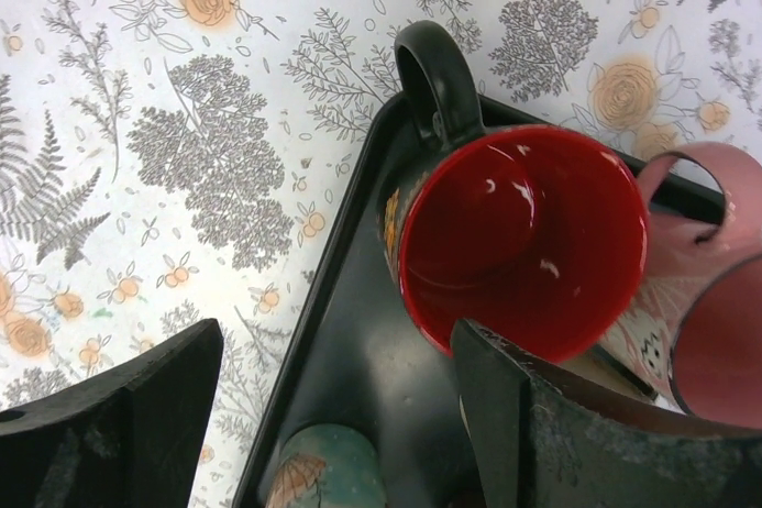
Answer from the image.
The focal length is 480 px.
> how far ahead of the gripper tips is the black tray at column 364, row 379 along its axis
73 millimeters
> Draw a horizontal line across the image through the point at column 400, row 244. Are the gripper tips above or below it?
Below
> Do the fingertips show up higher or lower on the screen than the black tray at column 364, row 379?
Higher
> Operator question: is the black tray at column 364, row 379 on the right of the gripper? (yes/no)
Yes
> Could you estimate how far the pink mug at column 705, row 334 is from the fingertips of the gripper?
236 millimeters
